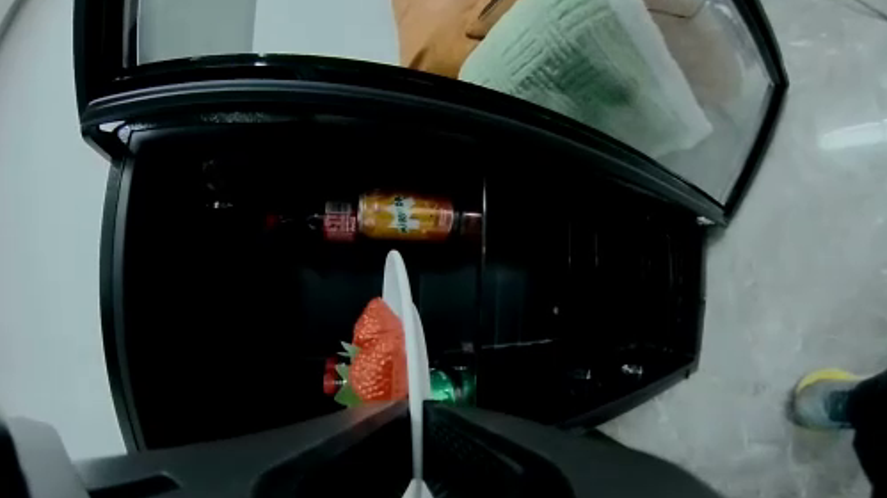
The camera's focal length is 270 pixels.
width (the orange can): 0.052 m.
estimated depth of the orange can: 0.301 m.
